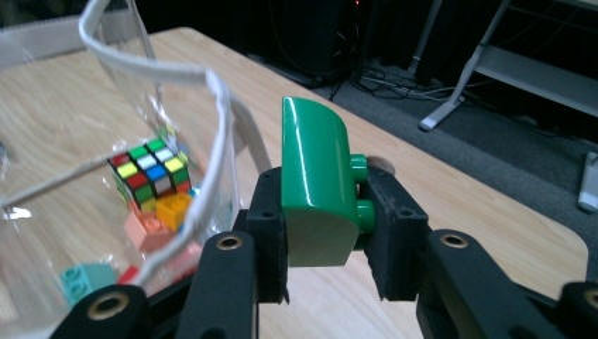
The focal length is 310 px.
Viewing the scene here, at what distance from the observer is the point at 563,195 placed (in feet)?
4.646

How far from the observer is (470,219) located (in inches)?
14.56

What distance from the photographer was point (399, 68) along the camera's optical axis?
7.149ft

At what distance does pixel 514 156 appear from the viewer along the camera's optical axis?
159.4 centimetres

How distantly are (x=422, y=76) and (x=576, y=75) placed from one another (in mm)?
787

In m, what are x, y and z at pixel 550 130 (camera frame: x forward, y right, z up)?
(1.794, 1.492, 0.236)

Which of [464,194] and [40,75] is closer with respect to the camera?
[464,194]

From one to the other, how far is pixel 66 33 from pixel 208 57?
1.109 ft

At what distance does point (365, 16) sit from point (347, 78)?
1.230 ft

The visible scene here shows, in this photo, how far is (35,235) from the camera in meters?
0.291

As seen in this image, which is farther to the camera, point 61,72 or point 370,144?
point 61,72

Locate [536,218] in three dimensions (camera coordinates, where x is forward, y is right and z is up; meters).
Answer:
(0.385, 0.302, -0.060)

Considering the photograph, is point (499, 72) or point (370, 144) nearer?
point (370, 144)

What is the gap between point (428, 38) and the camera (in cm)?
192.4

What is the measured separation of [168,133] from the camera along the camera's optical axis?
0.320 m

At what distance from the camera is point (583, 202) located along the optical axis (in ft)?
4.379

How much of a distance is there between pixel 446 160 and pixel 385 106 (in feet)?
1.613
